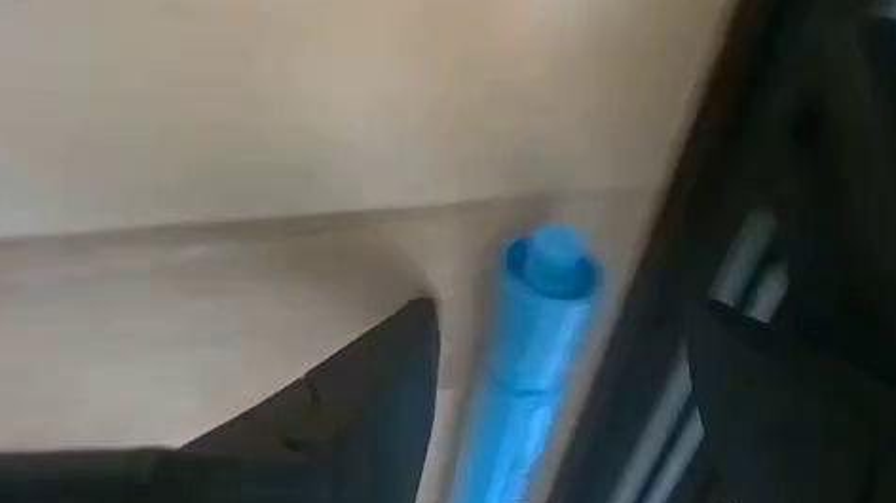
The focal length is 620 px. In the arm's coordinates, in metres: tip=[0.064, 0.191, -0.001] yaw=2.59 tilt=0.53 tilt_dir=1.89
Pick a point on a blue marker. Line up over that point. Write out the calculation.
Blue marker: pixel (549, 270)
Spot straight below the gripper: (567, 326)
Offset right in the picture: about -0.003 m
Offset up in the picture: about 0.013 m
Picture right, in the arm's axes = (cos(yaw), sin(yaw)) = (cos(2.59), sin(2.59)) = (-0.852, 0.524)
Picture up, in the arm's axes = (-sin(yaw), cos(yaw)) = (-0.524, -0.852)
Move = offset right * picture right + offset up * picture up = -0.003 * (-0.852, 0.524) + 0.013 * (-0.524, -0.852) = (-0.004, -0.013) m
Goal = tip + move = (0.064, 0.191) + (-0.004, -0.013) = (0.060, 0.178) m
Length of the move = sqrt((-0.004)^2 + (-0.013)^2) = 0.014 m
Already lined up (within 0.02 m)? 0.014 < 0.02, so yes
